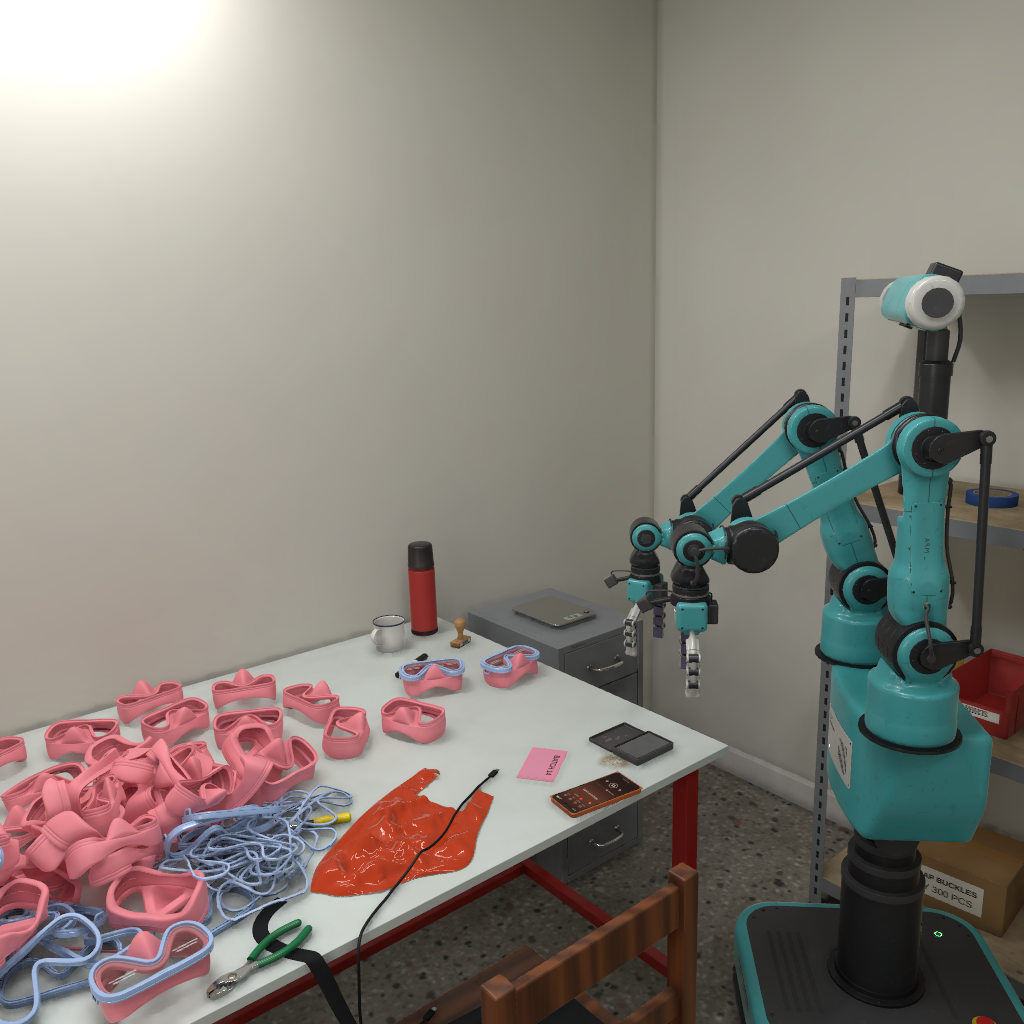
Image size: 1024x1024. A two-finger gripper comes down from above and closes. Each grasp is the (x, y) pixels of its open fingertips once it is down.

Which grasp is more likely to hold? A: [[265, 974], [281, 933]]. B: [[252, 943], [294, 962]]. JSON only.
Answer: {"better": "B", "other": "finger_hits_object"}

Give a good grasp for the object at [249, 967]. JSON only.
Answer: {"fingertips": [[250, 945], [289, 965]]}

